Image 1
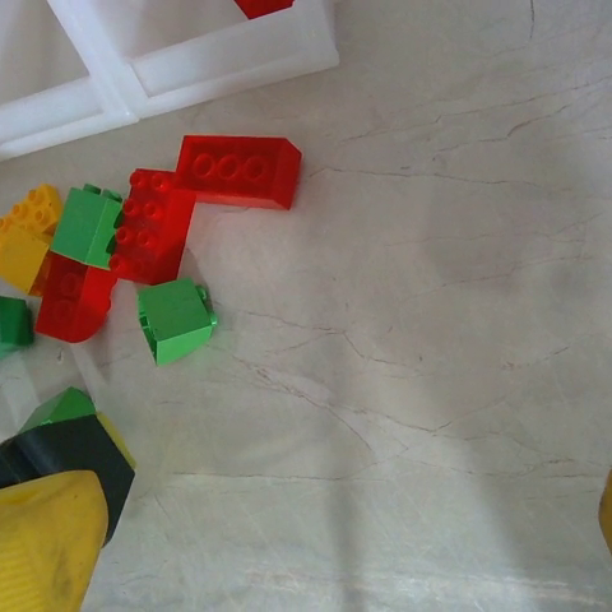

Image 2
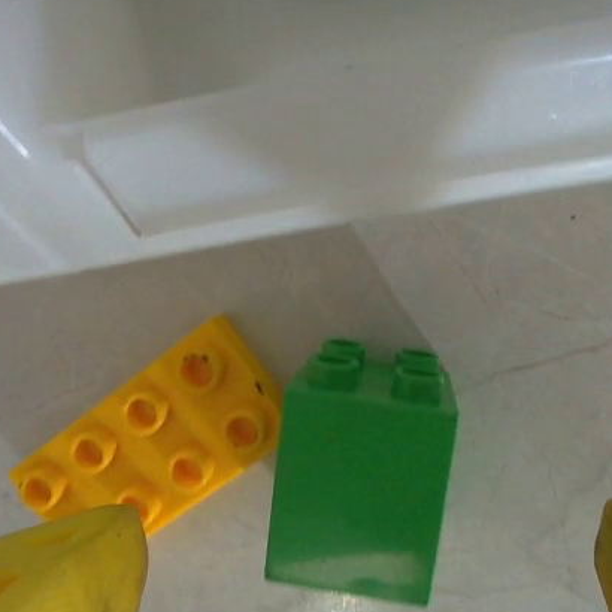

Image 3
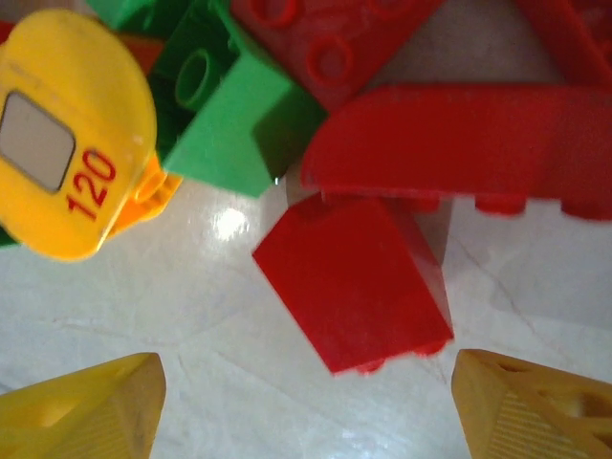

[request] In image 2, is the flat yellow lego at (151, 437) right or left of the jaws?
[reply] Left
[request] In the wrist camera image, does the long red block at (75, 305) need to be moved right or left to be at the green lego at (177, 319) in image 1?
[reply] Right
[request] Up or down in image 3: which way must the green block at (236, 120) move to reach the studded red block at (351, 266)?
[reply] Down
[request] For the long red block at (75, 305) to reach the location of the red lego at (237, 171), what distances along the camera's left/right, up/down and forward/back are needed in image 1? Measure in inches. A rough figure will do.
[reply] Right 4 inches, up 3 inches and back 1 inch
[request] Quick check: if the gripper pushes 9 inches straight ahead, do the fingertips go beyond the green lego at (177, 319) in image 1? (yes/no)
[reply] Yes
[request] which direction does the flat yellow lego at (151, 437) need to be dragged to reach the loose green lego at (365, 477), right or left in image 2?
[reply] Right
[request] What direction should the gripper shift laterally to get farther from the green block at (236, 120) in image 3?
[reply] Right
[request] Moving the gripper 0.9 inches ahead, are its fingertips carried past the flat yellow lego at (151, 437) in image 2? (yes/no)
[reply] No
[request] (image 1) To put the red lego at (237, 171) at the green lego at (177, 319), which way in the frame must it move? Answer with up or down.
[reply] Down
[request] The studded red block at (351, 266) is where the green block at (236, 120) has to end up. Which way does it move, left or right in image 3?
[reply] Right
